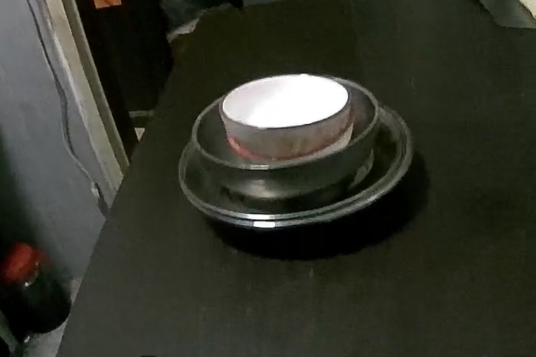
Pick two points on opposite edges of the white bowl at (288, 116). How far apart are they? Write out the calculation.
Real size ≈ 8.0 cm
Edge pixels: (224, 124), (350, 108)
Size in pixels = √((350 − 224)² + (124 − 108)²) = 127 px
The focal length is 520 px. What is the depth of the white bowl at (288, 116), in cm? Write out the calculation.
Depth = focal length × real size ÷ size in pixels = 520 × 8.0 ÷ 127 = 32.8 cm
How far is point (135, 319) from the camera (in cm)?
30.0
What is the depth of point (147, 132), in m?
0.467
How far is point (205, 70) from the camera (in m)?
0.559
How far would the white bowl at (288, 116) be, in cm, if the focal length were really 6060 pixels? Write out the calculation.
Depth = focal length × real size ÷ size in pixels = 6060 × 8.0 ÷ 127 = 381.7 cm
